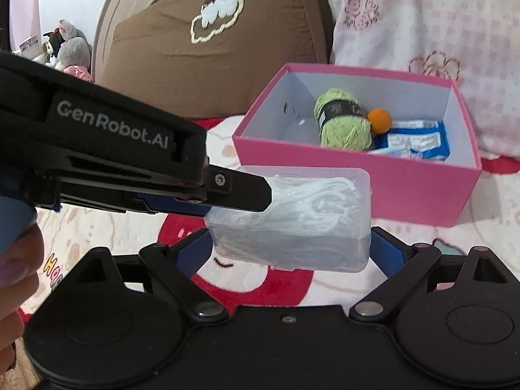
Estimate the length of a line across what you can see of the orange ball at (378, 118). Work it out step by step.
True span ≈ 3.6 cm
Edges: (376, 108), (383, 133)
Span in pixels = √((383 - 376)² + (133 - 108)²) = 26 px
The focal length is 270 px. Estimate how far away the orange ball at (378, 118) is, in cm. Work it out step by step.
Depth = focal length · true span / span in pixels = 270 · 3.6 / 26 = 37.4 cm
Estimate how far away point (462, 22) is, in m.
0.29
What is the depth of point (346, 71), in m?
0.36
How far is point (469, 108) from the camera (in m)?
0.33
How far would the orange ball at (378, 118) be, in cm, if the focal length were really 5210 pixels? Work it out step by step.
Depth = focal length · true span / span in pixels = 5210 · 3.6 / 26 = 721.4 cm
